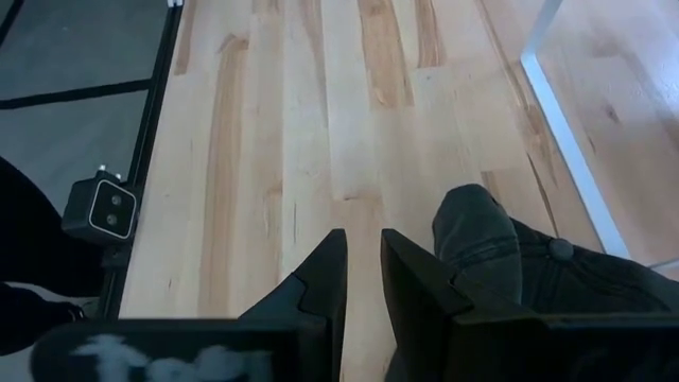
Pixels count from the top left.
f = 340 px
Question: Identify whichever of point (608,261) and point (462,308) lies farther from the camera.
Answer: Point (608,261).

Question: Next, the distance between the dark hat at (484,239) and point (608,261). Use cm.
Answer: 10 cm.

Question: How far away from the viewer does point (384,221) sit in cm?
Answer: 29 cm.

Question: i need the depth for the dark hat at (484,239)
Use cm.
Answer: 22 cm.

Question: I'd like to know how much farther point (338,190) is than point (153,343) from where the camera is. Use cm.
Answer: 28 cm.

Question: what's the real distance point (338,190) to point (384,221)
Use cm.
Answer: 5 cm.

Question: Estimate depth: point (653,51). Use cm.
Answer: 33 cm.

